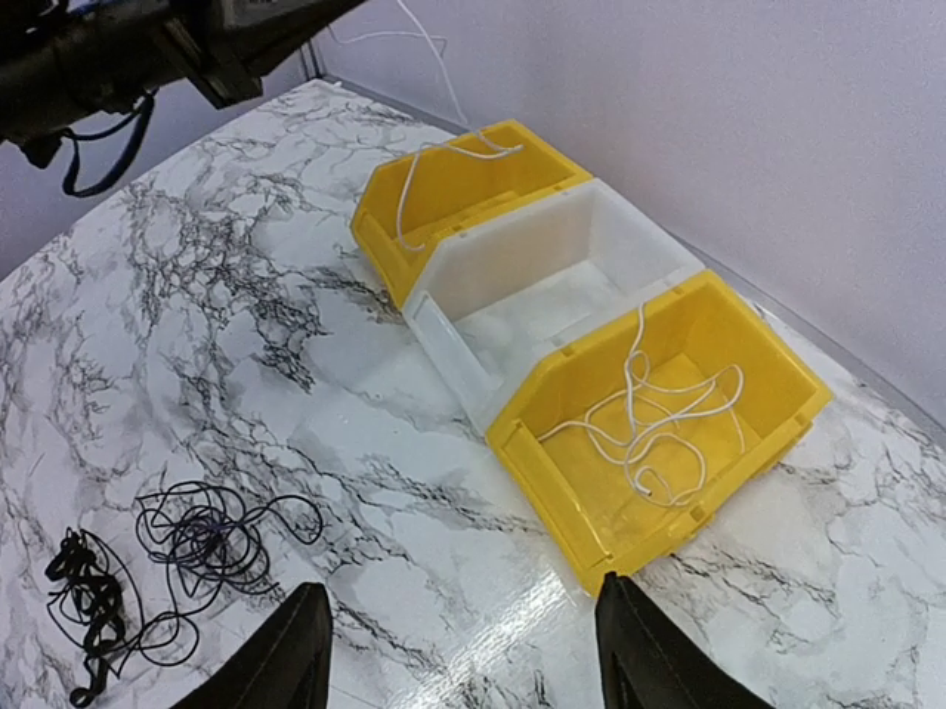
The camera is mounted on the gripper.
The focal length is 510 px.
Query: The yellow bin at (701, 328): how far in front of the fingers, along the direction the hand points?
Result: 0.240m
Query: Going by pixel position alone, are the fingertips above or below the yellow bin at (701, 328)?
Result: Below
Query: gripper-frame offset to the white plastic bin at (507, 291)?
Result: Right: 0.038m; down: 0.048m; forward: 0.323m
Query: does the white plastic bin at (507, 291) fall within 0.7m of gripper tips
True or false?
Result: True
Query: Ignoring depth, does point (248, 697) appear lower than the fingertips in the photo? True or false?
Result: True
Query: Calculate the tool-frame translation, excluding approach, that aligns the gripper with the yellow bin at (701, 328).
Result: Right: 0.168m; down: 0.043m
